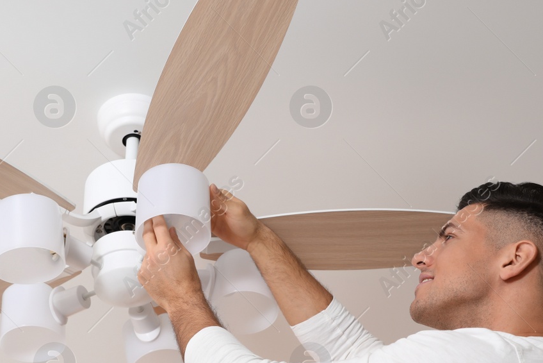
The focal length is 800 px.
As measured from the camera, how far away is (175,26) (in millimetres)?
1450

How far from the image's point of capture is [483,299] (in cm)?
127

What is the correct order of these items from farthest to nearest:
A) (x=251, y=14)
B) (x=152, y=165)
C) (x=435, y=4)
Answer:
(x=435, y=4)
(x=152, y=165)
(x=251, y=14)

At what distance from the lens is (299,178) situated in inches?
72.6

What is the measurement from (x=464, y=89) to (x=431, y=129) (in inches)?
4.7

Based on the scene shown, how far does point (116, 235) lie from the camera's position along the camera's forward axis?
1238mm

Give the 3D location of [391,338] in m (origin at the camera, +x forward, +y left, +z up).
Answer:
(2.43, -0.36, -0.47)

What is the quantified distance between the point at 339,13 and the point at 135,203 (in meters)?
0.51

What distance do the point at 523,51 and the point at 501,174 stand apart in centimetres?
36

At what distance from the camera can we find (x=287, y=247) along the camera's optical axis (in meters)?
1.39

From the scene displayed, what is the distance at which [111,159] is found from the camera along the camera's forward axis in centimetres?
169

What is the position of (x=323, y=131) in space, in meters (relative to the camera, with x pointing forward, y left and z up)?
(1.71, -0.11, 0.10)

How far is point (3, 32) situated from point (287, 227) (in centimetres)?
62

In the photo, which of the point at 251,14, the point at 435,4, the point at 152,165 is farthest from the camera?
the point at 435,4

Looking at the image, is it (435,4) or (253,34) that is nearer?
(253,34)

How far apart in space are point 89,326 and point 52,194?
1016mm

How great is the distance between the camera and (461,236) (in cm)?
133

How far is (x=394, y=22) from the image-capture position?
5.00 feet

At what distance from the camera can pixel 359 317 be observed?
7.56ft

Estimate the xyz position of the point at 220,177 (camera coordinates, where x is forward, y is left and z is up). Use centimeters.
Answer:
(179, 11, 1)

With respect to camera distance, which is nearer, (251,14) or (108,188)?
(251,14)

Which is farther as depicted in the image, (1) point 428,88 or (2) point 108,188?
(1) point 428,88

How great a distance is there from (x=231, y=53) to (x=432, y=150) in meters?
0.82
